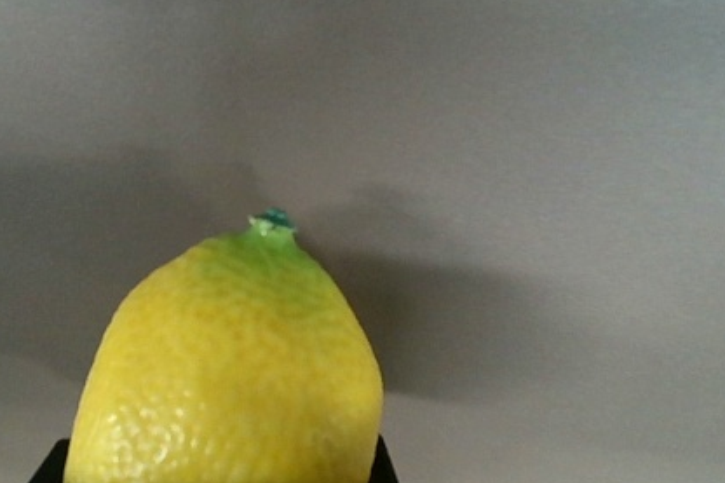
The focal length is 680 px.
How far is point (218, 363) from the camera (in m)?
0.115
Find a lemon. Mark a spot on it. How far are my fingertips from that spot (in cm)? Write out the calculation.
Where the fingertips would meet: pixel (219, 461), depth ≈ 16.4 cm
Lemon: pixel (227, 422), depth ≈ 11.1 cm
Ahead = object depth − fingertip depth = 11.1 − 16.4 = -5.3 cm
Right of the fingertips ≈ 0.5 cm
Down from the fingertips ≈ -2.6 cm
Total distance = √(ahead² + right² + down²) = √((-5.3)² + 0.5² + (-2.6)²) = 5.9 cm
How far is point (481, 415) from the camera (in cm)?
17.4
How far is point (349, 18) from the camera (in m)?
0.133
